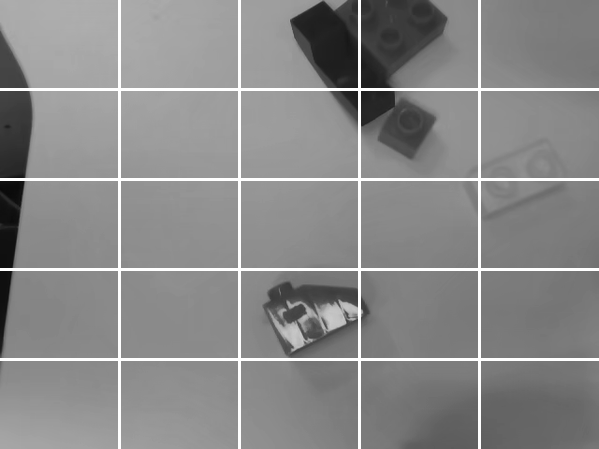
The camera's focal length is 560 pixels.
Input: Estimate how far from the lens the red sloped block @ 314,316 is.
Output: 7.6 inches
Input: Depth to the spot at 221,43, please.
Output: 8.9 inches
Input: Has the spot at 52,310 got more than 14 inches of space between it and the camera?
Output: No
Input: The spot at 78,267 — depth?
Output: 8.2 inches
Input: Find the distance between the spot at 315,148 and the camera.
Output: 8.5 inches
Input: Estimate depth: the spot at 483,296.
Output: 8.0 inches
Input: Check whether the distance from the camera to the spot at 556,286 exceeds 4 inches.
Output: Yes
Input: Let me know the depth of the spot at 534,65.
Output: 8.7 inches
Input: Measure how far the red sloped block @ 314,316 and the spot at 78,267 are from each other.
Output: 3.5 inches
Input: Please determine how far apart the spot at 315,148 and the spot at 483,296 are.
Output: 3.2 inches
